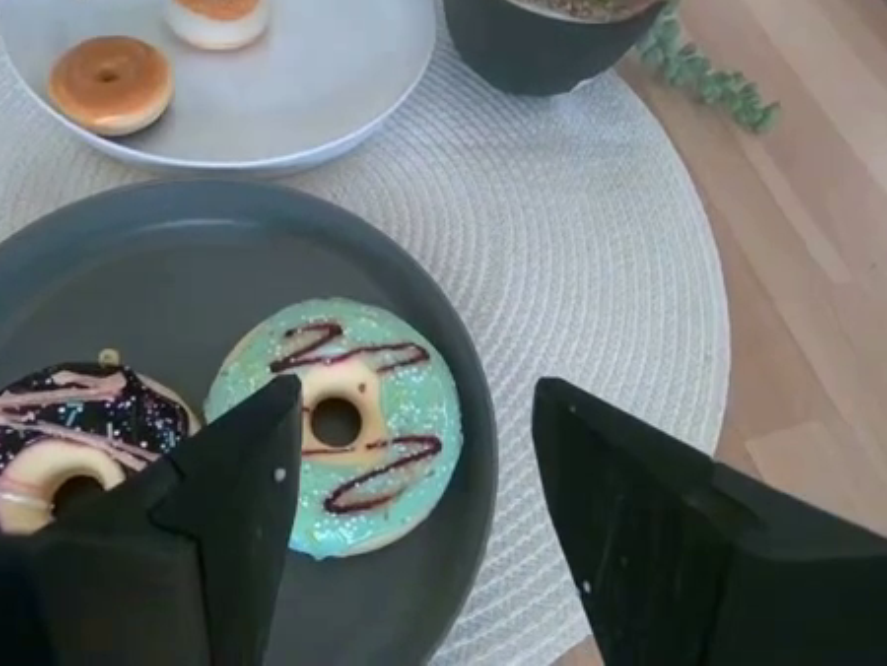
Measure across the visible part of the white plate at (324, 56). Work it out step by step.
Physical size ≈ 17.7 cm
Edge pixels: (12, 65), (428, 65)
Size in the image = 428 - 12 = 416 px
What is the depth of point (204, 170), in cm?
25.0
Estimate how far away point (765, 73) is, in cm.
34.6
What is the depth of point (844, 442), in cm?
25.3
